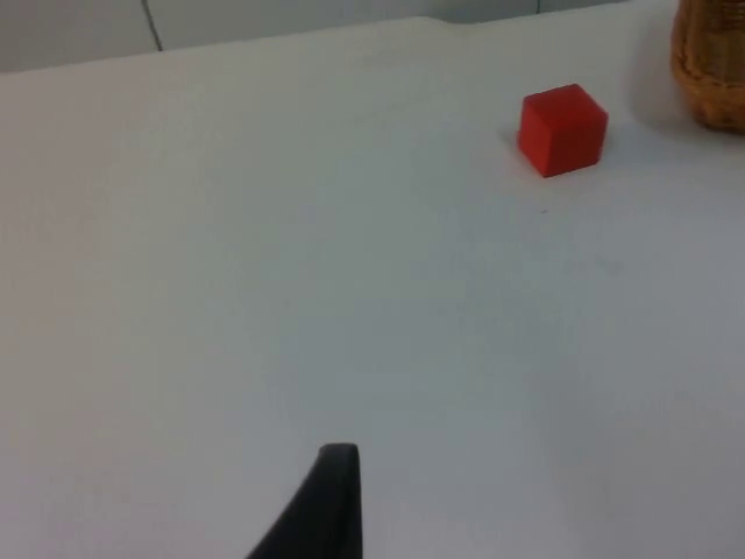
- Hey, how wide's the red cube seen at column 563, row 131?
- The real width of the red cube seen at column 563, row 131 is roughly 2.9 inches.
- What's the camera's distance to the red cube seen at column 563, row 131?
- The camera sees the red cube seen at column 563, row 131 at a depth of 21.4 inches.
